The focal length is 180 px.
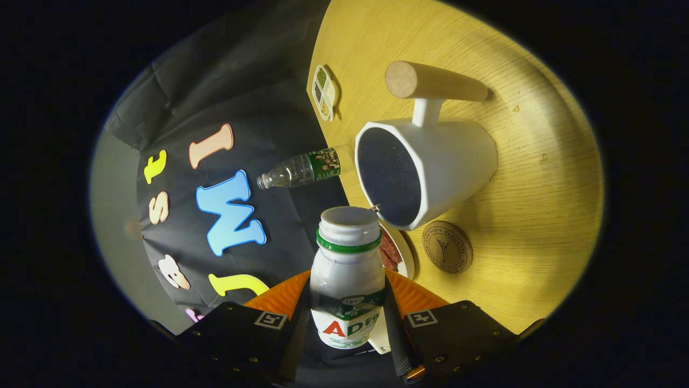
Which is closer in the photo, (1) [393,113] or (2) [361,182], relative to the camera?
(2) [361,182]

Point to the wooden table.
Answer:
[539, 216]

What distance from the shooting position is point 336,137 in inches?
20.68

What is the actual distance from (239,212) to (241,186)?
0.125 m

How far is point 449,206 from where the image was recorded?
0.346ft

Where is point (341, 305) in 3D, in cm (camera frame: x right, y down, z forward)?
(-0.5, 7.8, 9.6)

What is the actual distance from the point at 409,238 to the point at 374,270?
229mm

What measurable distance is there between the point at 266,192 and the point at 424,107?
690 millimetres

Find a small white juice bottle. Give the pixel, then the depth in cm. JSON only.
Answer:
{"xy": [347, 269], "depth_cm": 10.0}

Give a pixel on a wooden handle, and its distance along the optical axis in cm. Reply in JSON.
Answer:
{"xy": [433, 82], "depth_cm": 5.5}

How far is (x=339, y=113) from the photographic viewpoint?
430 millimetres

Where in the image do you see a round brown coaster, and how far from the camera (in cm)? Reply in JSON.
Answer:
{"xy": [447, 247], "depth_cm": 21.2}

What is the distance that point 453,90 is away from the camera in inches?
2.45

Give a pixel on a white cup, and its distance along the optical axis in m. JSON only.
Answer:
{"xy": [425, 167], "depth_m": 0.082}

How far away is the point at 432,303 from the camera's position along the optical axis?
0.263 feet

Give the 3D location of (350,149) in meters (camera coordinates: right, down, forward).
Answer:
(0.002, -0.129, 0.370)

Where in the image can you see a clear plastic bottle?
[299,171]

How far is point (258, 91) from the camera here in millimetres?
708

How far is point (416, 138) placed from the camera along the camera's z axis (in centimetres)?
8.7

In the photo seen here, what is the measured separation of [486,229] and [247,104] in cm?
108.2

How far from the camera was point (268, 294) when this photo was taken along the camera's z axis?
3.68 inches

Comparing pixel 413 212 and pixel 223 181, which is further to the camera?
pixel 223 181

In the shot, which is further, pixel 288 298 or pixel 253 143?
pixel 253 143
